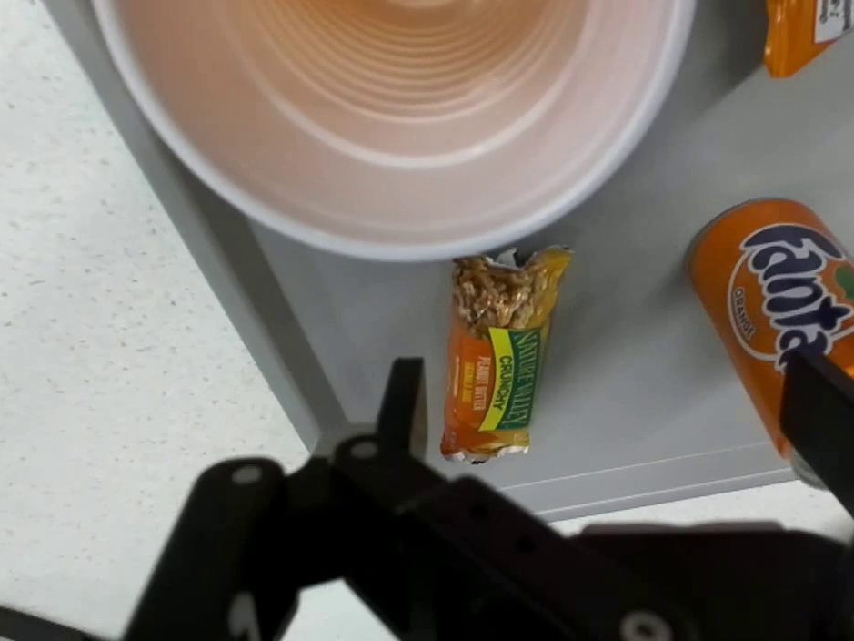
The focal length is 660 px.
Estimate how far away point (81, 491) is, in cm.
36.9
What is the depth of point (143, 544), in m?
0.405
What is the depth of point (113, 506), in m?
0.379
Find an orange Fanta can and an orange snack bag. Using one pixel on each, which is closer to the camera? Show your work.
Orange Fanta can: at (790, 298), depth ≈ 22.7 cm
Orange snack bag: at (504, 293), depth ≈ 26.5 cm
Depths: 22.7 < 26.5
Closer to the camera: orange Fanta can
